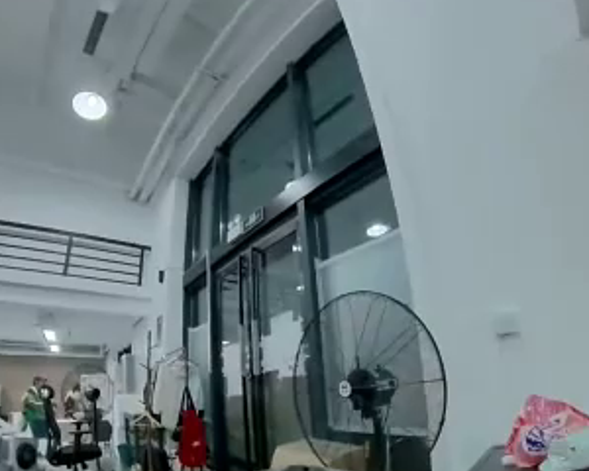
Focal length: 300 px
Could you work out the distance between the surface at (183, 313) and the surface at (211, 224) (metres)? 1.34
I'm wondering how far the surface at (348, 316) is from the surface at (409, 157). Answer in metres. 1.03
depth check: the surface at (348, 316) beyond the surface at (409, 157)? Yes or no? yes
As seen in the photo, which lies farther from the camera: the surface at (211, 224) or the surface at (279, 350)? surface at (211, 224)
